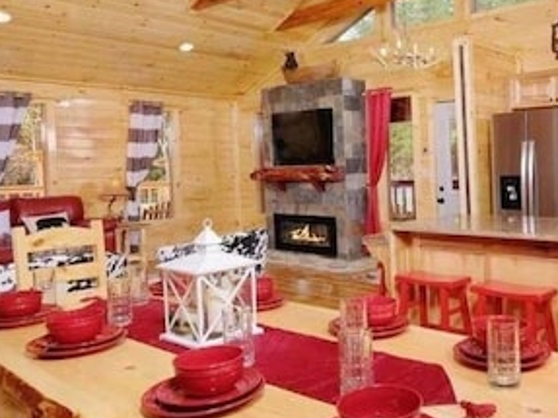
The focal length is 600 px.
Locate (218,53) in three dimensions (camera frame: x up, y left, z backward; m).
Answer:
(2.03, 0.71, -8.15)

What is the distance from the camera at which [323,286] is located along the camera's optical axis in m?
6.44

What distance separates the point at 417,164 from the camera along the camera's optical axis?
681 cm

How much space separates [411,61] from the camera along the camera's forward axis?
515cm

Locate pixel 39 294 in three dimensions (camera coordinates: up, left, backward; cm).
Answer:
(-32, 85, -245)

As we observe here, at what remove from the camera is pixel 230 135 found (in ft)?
31.2

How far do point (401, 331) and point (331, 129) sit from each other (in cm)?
590

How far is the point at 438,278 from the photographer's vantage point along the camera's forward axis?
3.57 meters

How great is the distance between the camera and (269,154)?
8.56m

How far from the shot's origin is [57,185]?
26.8 feet

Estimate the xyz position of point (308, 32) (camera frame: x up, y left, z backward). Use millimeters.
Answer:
(2402, -444, -8211)

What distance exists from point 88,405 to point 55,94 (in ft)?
23.1

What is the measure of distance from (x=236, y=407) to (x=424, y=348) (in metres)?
0.59

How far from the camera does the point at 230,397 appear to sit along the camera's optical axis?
143 centimetres

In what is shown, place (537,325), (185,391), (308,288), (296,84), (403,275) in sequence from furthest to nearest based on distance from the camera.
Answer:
1. (296,84)
2. (308,288)
3. (403,275)
4. (537,325)
5. (185,391)

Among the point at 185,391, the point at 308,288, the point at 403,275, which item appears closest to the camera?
the point at 185,391

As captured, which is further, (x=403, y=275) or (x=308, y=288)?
(x=308, y=288)

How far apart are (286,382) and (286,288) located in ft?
16.1

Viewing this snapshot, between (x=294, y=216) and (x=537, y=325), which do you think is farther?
(x=294, y=216)

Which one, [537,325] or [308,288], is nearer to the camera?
[537,325]

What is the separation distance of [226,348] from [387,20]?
6.60 m

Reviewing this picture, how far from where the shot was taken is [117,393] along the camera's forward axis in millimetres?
1608

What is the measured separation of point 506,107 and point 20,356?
4.95 metres
